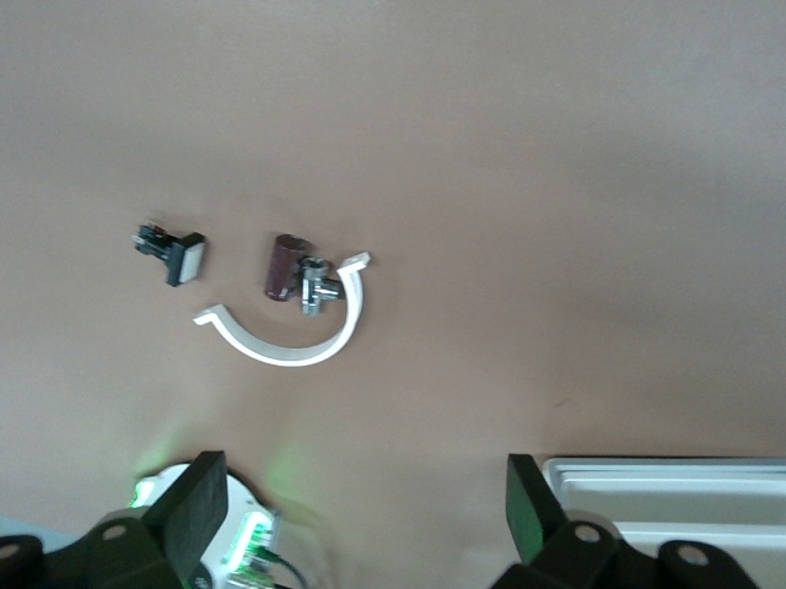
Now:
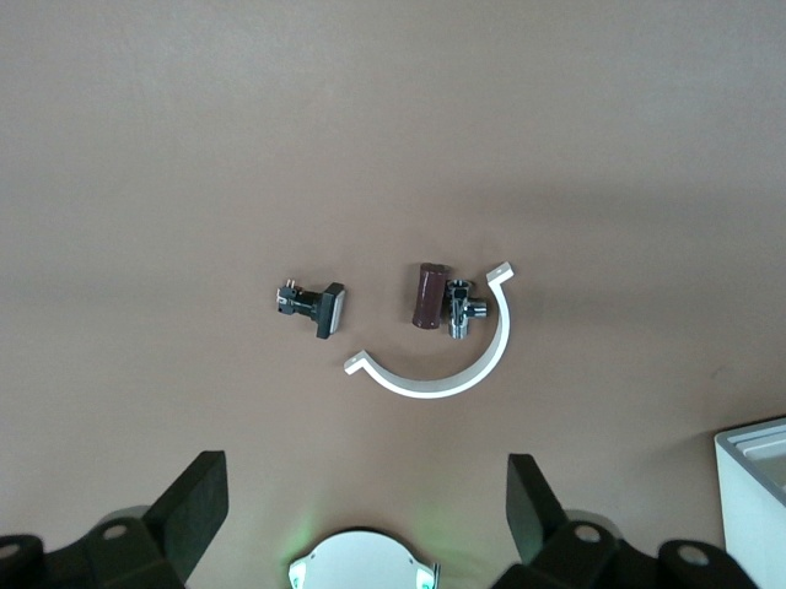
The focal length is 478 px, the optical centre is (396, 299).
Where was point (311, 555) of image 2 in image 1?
[159, 476]
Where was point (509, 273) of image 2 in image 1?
[362, 263]
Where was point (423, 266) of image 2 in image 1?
[279, 239]
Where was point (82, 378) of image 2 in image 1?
out of view
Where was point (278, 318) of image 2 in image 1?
[136, 255]
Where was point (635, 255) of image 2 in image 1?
[498, 275]
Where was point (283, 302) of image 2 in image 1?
[140, 241]
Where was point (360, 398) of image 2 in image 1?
[212, 348]
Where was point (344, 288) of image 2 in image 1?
[204, 241]
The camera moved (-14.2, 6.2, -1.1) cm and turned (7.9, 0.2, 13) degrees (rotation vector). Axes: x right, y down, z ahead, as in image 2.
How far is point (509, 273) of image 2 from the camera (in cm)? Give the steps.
Same point in image 1: (362, 263)
Lens distortion: small
Corrected for the turn = (362, 263) rotated by (-7.9, -0.2, -13) degrees = (361, 337)
Parallax in x = 361 - 509 = -148 px
Pixels from centre = 361 - 396 = -35 px
Depth = (focal length * move right - pixels from centre * move ahead) / parallax = (478 * (-14.2) - (-35) * (-1.1)) / (-148) = (-6787.6 - 38.5) / (-148) = -6826.1 / (-148) = 46.1 cm
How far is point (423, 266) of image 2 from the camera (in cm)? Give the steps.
Same point in image 1: (279, 239)
Lens distortion: small
Corrected for the turn = (279, 239) rotated by (-7.9, -0.2, -13) degrees = (275, 333)
Parallax in x = 275 - 423 = -148 px
Pixels from centre = 275 - 396 = -121 px
Depth = (focal length * move right - pixels from centre * move ahead) / parallax = (478 * (-14.2) - (-121) * (-1.1)) / (-148) = (-6787.6 - 133.1) / (-148) = -6920.7 / (-148) = 46.8 cm
